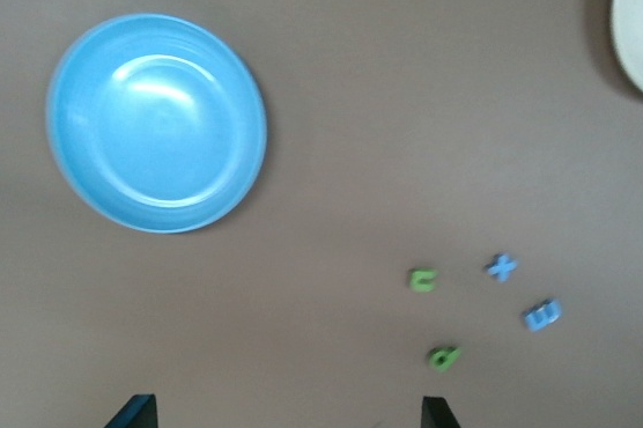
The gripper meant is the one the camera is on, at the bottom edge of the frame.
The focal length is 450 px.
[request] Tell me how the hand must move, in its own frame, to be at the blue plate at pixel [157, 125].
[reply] Go 14.6 centimeters to the left, 16.2 centimeters up and 28.9 centimeters forward.
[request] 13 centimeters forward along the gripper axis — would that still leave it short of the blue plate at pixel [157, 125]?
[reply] Yes
